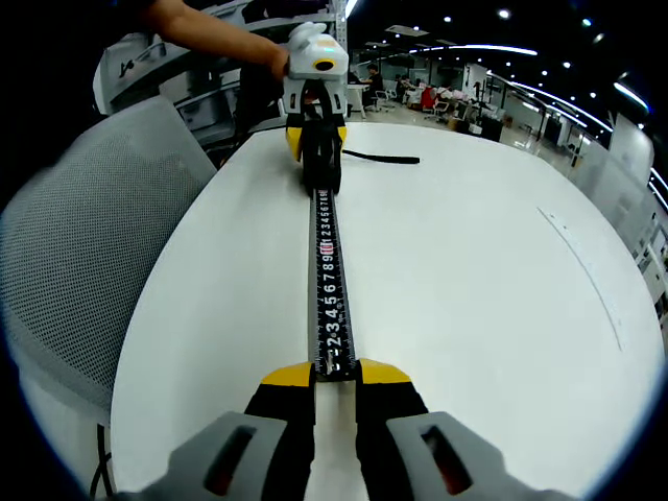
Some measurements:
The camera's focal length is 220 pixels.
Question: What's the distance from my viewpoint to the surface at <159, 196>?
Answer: 233mm.

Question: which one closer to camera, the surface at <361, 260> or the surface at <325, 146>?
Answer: The surface at <361, 260>.

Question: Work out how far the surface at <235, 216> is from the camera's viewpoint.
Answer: 241mm.

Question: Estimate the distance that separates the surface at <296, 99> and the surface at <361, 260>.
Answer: 236mm.

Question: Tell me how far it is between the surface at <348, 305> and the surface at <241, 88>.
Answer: 1174mm.

